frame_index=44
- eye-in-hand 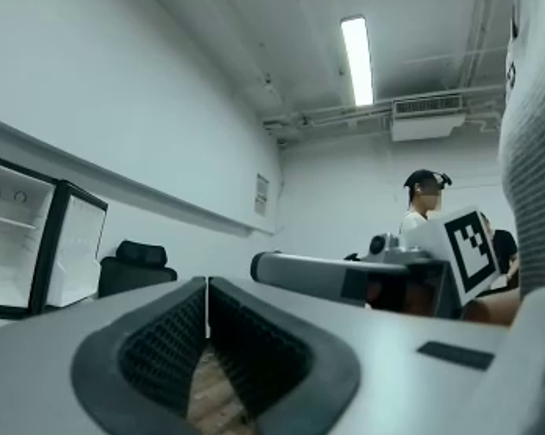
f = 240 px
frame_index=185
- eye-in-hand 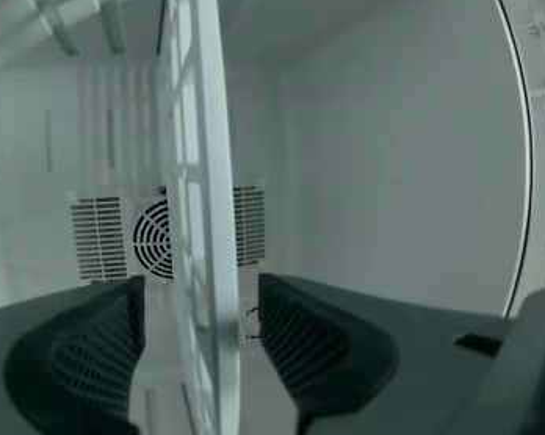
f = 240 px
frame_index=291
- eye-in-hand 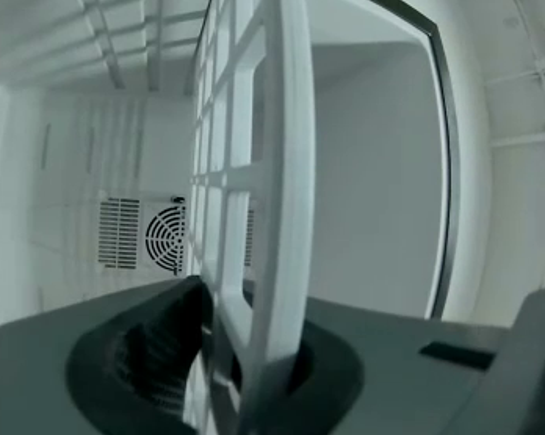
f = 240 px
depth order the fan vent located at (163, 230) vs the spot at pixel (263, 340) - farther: The fan vent located at (163, 230)
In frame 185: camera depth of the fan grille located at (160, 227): 0.21 meters
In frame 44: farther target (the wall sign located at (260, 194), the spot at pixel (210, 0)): The wall sign located at (260, 194)
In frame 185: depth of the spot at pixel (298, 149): 0.24 meters
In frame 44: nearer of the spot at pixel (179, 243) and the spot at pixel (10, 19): The spot at pixel (10, 19)
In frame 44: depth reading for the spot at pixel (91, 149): 1.10 meters
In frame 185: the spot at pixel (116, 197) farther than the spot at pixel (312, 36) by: 0.03 meters
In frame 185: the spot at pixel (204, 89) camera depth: 0.06 meters
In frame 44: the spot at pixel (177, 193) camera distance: 1.87 meters
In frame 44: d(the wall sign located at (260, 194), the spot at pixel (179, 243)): 1.60 meters
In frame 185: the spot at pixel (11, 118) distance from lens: 0.12 meters
